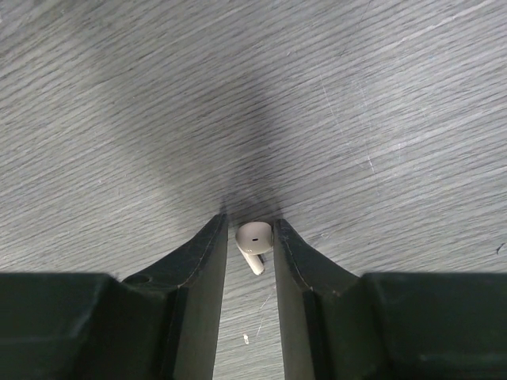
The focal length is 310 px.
Q: is the white earbud thinner than 2.6 cm across
A: No B: Yes
A: B
